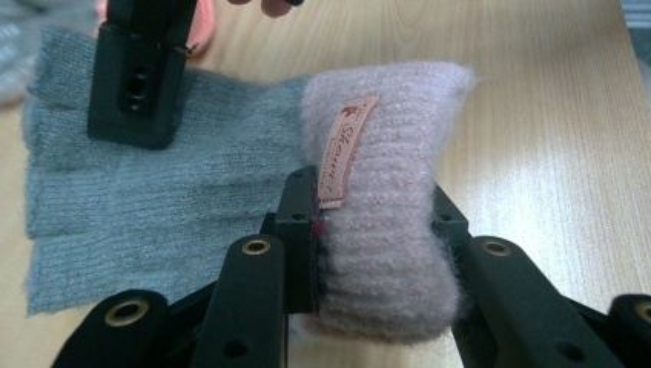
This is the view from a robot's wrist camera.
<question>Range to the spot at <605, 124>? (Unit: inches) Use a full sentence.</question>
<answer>In camera coordinates, the spot at <605, 124> has a depth of 6.7 inches.</answer>
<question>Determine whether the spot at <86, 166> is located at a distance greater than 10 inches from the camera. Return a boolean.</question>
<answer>false</answer>
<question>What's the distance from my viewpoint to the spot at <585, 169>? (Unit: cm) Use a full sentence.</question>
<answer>The distance from the camera to the spot at <585, 169> is 16.1 centimeters.</answer>
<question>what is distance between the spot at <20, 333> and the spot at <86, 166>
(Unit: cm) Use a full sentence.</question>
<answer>The segment joining the spot at <20, 333> and the spot at <86, 166> has a length of 10.8 centimeters.</answer>
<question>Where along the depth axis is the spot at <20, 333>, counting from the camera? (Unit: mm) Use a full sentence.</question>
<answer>The spot at <20, 333> appears at a camera distance of 174 millimeters.</answer>
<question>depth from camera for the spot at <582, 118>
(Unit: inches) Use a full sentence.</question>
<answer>The spot at <582, 118> appears at a camera distance of 6.8 inches.</answer>
